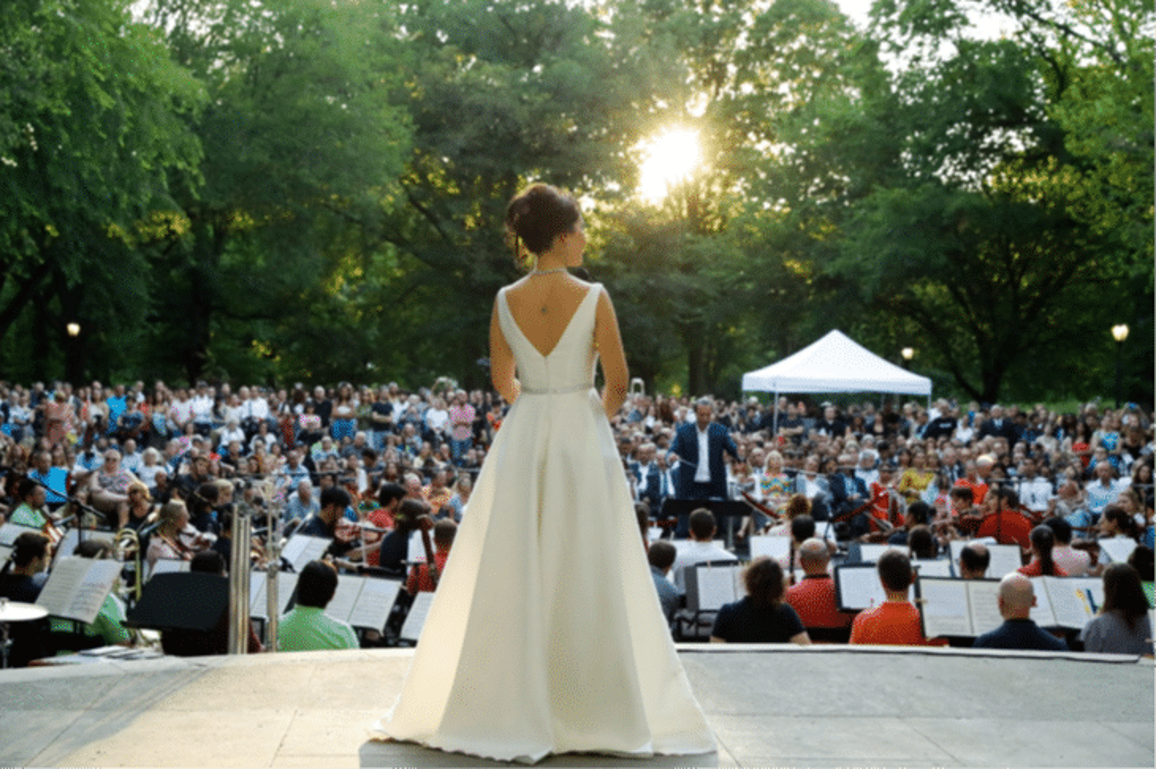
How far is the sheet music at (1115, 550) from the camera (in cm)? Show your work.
Edge pixels: (1098, 545), (1138, 545)
Actual size ≈ 28.6 cm
Size in the image = 1138 - 1098 = 40 px
Focal length ≈ 1280 px
Distance from the camera = focal length · actual size / size in the image = 1280 · 28.6 / 40 = 915.2 cm
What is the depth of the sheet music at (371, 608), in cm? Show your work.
Edge pixels: (384, 578), (364, 628)
Actual size ≈ 31.1 cm
Size in the image = √((384 - 364)² + (628 - 578)²) = 54 px
Distance from the camera = focal length · actual size / size in the image = 1280 · 31.1 / 54 = 737.2 cm
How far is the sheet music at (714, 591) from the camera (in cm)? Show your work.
Edge pixels: (686, 590), (743, 590)
Actual size ≈ 36.5 cm
Size in the image = 743 - 686 = 57 px
Distance from the camera = focal length · actual size / size in the image = 1280 · 36.5 / 57 = 819.6 cm
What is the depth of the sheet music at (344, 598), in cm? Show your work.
Edge pixels: (352, 575), (337, 619)
Actual size ≈ 27.1 cm
Size in the image = √((352 - 337)² + (619 - 575)²) = 46 px
Distance from the camera = focal length · actual size / size in the image = 1280 · 27.1 / 46 = 754.1 cm
